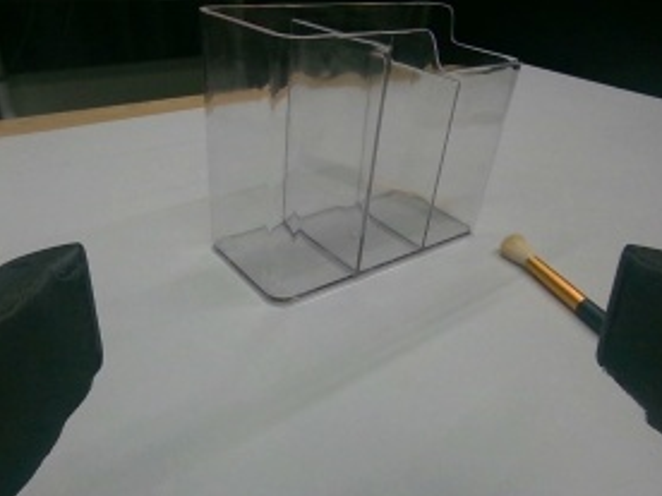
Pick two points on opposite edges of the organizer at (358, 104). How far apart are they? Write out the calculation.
True size ≈ 13.1 cm
Opposite edges: (209, 154), (495, 148)
Size in the image = √((495 - 209)² + (154 - 148)²) = 286 px
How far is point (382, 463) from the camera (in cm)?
15.2
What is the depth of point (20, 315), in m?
0.065
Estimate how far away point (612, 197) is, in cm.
33.0
